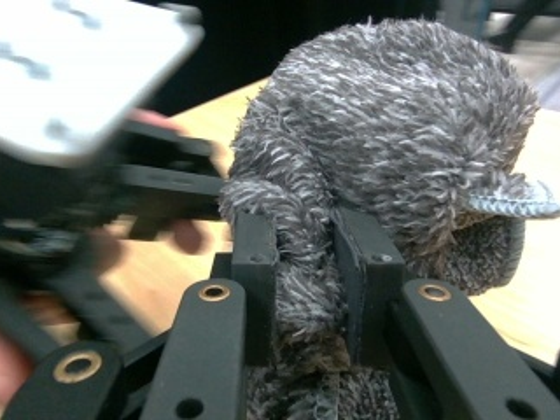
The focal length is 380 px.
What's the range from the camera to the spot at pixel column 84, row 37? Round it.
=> Approx. 3 in
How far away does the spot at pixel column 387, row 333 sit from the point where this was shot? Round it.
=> Approx. 3 in
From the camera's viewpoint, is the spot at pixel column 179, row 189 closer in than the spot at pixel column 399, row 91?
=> No
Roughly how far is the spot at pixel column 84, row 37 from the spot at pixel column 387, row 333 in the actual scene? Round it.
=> Approx. 3 in
